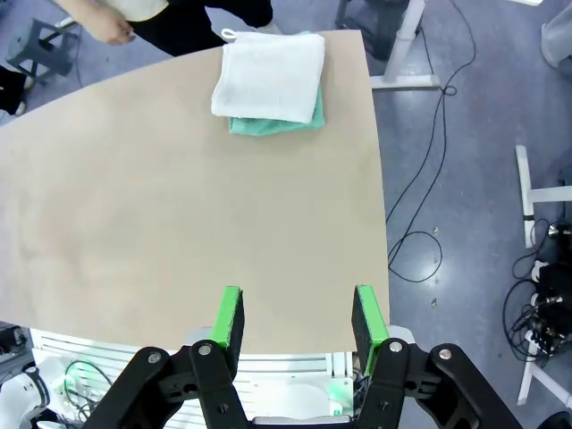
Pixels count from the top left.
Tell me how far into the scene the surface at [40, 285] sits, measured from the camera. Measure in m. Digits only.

0.647

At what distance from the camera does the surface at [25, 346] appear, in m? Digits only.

1.465

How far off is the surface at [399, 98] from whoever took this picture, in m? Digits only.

1.356

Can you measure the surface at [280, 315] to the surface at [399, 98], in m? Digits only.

1.199

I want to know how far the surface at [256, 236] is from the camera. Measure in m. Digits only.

0.568

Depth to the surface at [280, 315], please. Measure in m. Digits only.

0.564

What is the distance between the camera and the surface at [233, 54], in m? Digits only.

0.539

